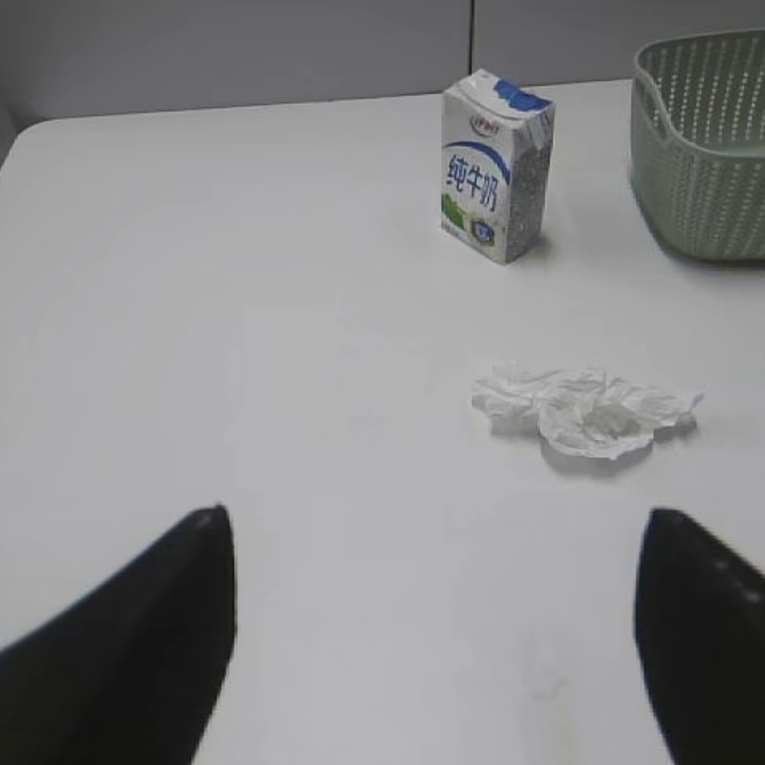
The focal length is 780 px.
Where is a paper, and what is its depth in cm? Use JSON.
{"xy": [595, 415], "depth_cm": 42.4}
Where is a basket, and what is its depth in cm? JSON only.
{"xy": [722, 192], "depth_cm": 47.1}
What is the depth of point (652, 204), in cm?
54.0
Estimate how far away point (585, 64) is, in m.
0.690
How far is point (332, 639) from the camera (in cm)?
36.0
